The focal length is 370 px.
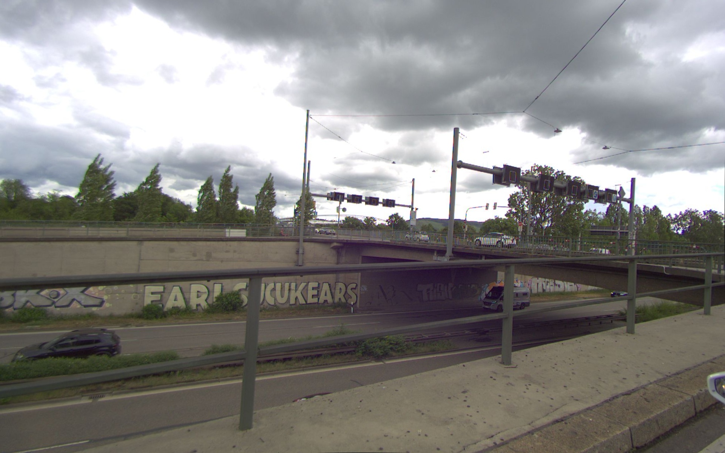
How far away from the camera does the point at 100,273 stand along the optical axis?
27570 millimetres

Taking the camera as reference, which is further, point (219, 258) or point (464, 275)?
point (464, 275)

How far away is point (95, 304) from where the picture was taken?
27431 millimetres

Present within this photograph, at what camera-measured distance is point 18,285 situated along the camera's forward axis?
25309mm

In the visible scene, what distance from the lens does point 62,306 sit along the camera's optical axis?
2649 centimetres

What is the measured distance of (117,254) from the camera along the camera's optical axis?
28.1 metres

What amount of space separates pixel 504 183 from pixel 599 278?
12.0 meters

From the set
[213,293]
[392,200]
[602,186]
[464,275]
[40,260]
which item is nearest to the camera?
[40,260]

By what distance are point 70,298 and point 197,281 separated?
838 centimetres

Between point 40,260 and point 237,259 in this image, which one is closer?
point 40,260

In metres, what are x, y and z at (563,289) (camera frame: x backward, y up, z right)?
(-58.42, -9.16, 31.22)

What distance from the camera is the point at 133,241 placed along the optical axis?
2873cm

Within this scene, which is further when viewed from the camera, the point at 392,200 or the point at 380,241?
the point at 392,200

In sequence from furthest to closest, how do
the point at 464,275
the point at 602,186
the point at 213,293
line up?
1. the point at 464,275
2. the point at 602,186
3. the point at 213,293

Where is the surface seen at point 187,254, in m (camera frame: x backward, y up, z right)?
(-30.55, -1.98, -14.62)

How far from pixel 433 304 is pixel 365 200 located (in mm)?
24189

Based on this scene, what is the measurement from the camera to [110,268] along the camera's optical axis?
2790cm

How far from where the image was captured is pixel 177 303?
98.9 feet

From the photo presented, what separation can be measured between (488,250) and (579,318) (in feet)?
57.5

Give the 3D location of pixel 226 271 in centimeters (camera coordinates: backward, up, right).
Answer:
(-3212, -356, -1195)

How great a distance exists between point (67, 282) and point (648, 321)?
50405 mm

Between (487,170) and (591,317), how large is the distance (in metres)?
18.8

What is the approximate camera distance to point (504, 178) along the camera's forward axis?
27.3m
